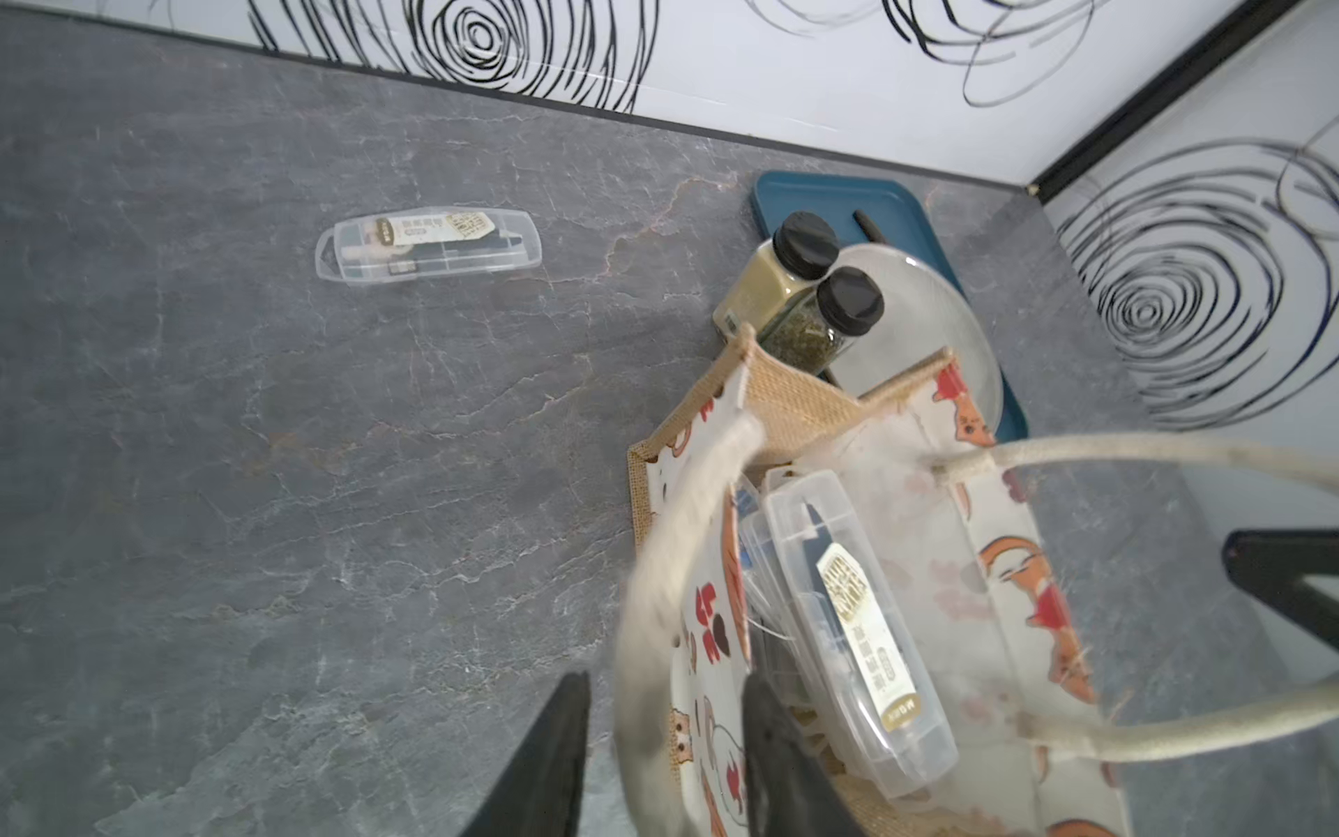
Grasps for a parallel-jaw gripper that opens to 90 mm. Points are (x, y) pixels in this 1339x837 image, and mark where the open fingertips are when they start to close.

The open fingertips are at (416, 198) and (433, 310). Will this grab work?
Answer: Yes

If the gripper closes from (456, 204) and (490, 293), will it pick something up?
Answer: Yes

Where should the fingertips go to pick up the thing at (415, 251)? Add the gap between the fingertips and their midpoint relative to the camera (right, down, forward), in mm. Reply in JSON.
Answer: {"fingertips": [[442, 199], [451, 303]], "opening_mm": 83, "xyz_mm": [-154, -115, 330]}

